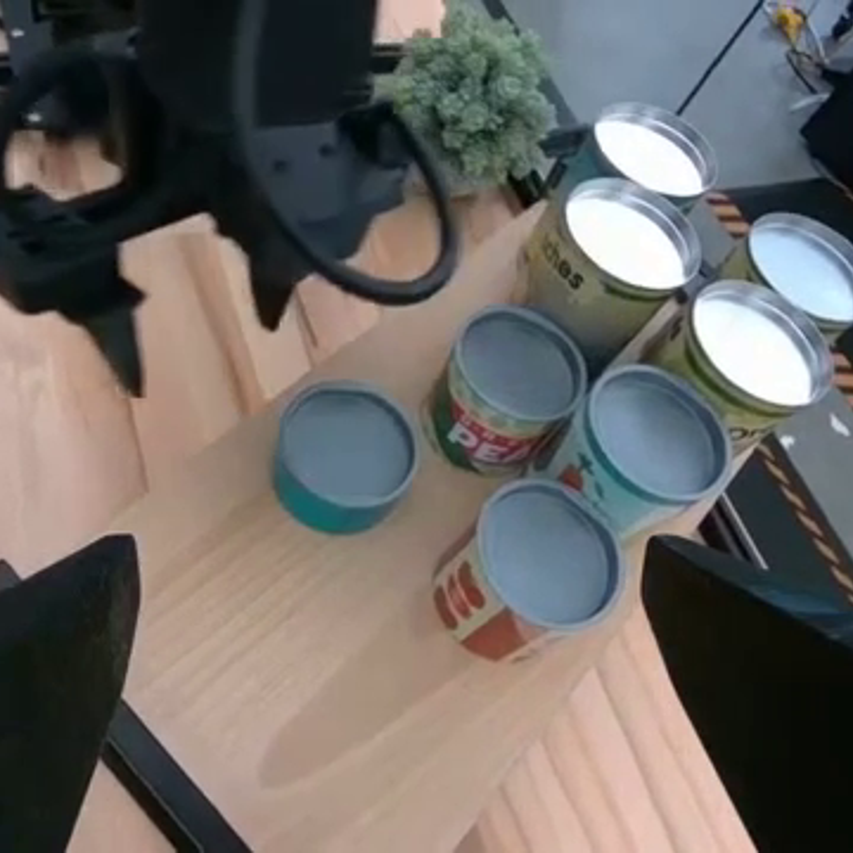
**Question:** Would pulling the teal can located at (344, 451) toward the silver-topped can located at (612, 247) mean dragging it to the right in the image?
A: yes B: no
**Answer:** A

**Question:** Looking from the camera, on which side of the silver-topped can located at (612, 247) would you fail to find the teal can located at (344, 451), left or right?
A: right B: left
**Answer:** A

**Question:** If the picture were mirrored top-to-bottom, would the teal can located at (344, 451) then sit nearer the top edge than the tomato-labelled can located at (529, 581)?
A: no B: yes
**Answer:** A

